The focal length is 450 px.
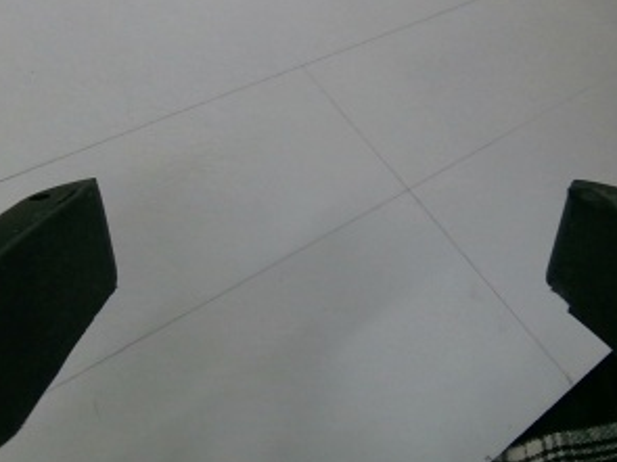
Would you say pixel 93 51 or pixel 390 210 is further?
pixel 93 51

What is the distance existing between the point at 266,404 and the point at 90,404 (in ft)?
0.199

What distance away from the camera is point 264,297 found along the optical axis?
0.596 feet

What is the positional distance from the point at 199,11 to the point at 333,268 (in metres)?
0.173

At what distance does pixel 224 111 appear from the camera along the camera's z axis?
0.225 m

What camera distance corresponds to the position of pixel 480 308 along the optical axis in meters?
0.194

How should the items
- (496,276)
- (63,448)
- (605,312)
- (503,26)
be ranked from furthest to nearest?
(503,26) > (496,276) > (63,448) > (605,312)

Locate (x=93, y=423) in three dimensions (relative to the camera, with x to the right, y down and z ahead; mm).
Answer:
(-73, 65, 150)

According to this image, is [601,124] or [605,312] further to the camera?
[601,124]

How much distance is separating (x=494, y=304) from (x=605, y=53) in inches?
8.03

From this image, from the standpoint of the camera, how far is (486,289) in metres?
0.199

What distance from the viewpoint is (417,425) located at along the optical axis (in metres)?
0.166

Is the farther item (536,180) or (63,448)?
(536,180)

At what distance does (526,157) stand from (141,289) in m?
0.200

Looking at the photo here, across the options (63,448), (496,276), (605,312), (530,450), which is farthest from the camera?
(496,276)

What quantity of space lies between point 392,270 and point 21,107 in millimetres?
186

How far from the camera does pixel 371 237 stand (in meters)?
0.203

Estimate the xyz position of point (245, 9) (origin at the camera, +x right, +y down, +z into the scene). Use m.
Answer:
(-0.037, -0.130, 0.265)

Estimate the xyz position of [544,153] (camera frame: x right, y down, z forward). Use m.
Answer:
(0.125, -0.041, 0.243)

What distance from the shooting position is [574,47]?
0.290m

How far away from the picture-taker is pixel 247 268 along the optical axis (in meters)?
0.187

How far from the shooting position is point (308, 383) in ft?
0.551

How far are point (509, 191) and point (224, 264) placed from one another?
144 millimetres
